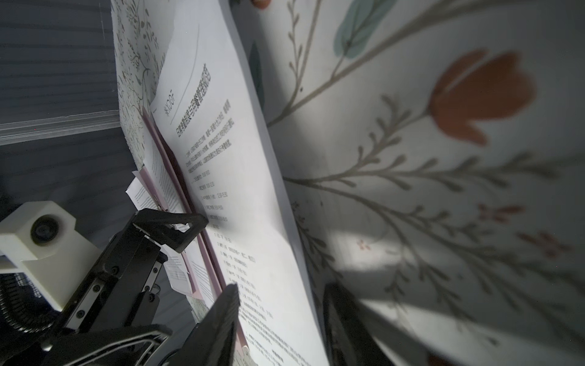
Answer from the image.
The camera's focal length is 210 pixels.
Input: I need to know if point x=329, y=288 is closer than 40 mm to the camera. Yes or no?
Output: no
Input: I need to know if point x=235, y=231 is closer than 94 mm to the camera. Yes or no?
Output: no
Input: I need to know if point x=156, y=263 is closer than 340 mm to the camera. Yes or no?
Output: yes
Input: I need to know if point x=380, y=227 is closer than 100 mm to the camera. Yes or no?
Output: yes
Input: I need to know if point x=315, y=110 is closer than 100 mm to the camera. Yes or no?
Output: yes
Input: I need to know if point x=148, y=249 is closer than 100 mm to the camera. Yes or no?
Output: no
